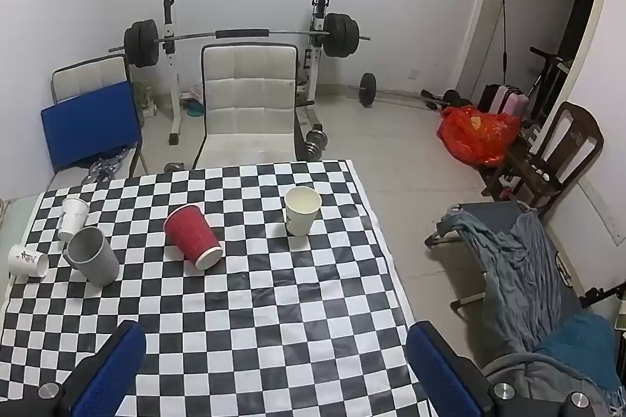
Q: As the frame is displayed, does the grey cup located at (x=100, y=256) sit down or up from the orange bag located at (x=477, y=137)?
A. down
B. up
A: A
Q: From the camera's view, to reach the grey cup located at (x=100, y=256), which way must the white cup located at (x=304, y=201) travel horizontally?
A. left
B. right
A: A
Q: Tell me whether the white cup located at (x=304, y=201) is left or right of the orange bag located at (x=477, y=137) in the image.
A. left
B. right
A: A
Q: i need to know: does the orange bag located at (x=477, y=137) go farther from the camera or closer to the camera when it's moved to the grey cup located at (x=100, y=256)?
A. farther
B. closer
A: B
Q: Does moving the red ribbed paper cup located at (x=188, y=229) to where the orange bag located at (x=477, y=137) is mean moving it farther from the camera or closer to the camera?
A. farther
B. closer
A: A
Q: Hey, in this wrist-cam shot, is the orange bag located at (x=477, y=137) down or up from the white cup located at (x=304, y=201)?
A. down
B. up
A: B
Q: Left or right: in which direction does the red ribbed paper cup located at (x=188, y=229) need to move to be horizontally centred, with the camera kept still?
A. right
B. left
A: A
